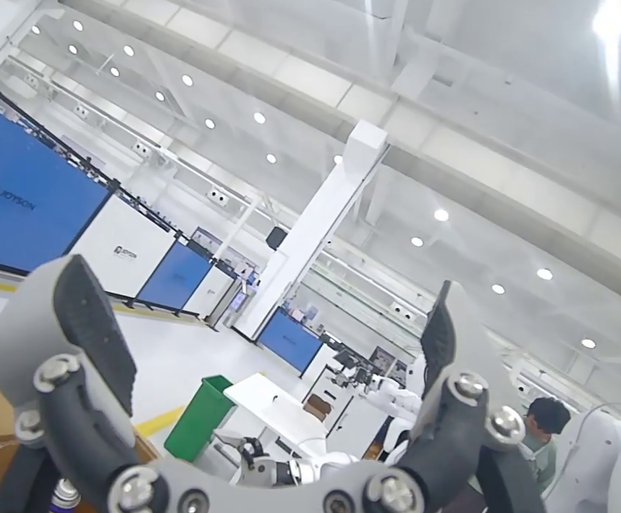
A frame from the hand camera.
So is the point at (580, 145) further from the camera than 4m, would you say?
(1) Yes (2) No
(1)
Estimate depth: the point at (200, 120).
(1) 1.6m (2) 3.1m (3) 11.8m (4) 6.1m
(3)
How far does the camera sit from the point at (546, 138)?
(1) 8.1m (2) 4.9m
(1)
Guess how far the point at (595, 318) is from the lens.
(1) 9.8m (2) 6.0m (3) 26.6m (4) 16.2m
(1)
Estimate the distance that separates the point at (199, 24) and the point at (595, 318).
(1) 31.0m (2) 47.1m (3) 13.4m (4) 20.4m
(3)
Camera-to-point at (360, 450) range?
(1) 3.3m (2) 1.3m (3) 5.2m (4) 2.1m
(1)
